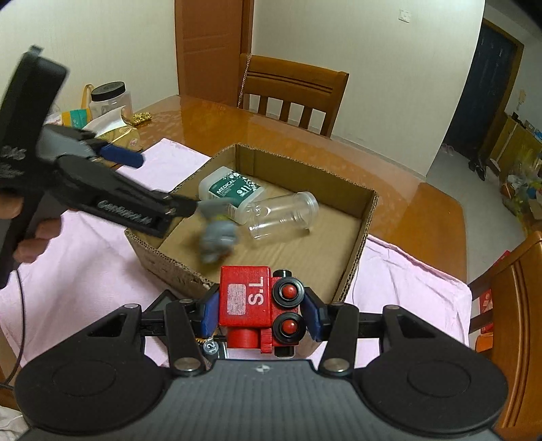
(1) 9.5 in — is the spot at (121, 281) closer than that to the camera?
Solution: nope
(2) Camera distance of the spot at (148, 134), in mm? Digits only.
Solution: 566
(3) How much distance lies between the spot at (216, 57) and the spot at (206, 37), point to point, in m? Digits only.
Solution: 0.229
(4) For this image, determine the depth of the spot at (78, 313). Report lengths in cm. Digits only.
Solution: 26.6
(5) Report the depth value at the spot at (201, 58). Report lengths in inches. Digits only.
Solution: 58.0
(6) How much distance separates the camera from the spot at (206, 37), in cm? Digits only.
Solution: 138.5
